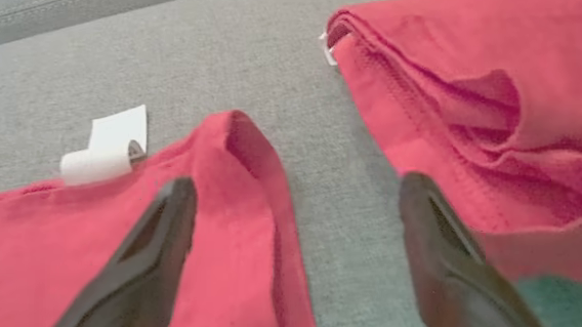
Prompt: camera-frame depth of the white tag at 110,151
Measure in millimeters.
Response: approx. 195 millimeters

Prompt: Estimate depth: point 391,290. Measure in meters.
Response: approx. 0.152 meters

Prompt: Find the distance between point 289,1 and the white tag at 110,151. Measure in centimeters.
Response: approx. 15.2 centimeters

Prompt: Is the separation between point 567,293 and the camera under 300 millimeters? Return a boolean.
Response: true

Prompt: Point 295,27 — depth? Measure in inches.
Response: approx. 10.5 inches

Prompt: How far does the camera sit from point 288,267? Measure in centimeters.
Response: approx. 15.8 centimeters

